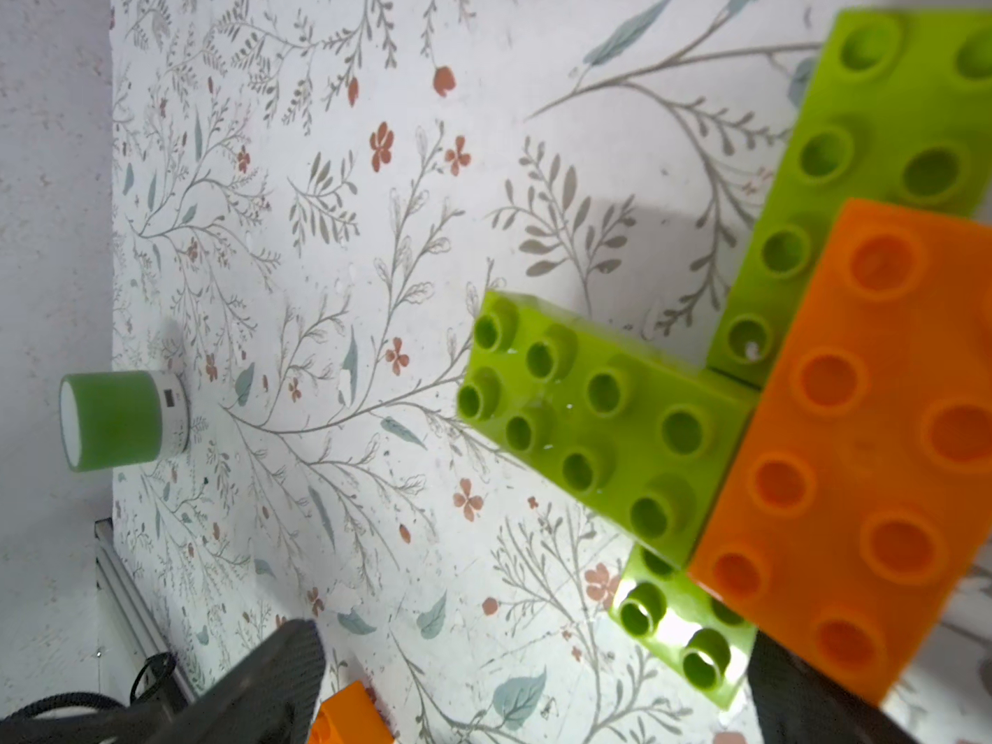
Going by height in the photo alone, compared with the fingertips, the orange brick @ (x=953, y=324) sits higher.
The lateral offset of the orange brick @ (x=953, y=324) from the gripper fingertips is 0.053 m right.
